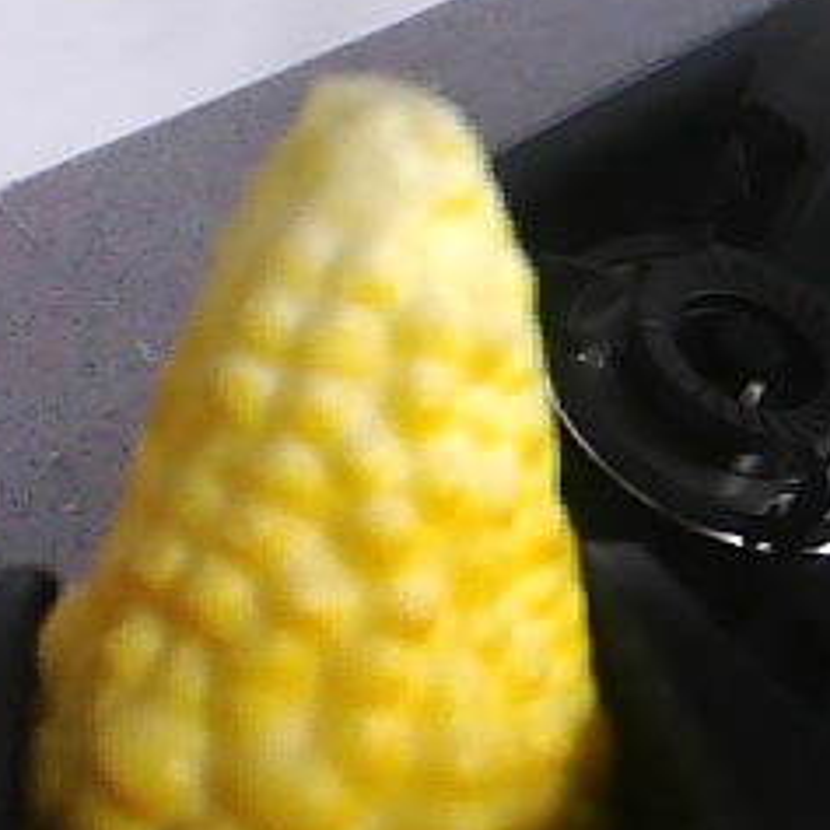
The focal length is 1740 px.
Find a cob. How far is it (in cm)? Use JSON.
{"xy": [327, 660], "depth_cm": 9.2}
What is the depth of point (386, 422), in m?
0.094
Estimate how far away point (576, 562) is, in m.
0.107
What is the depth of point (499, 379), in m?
0.097
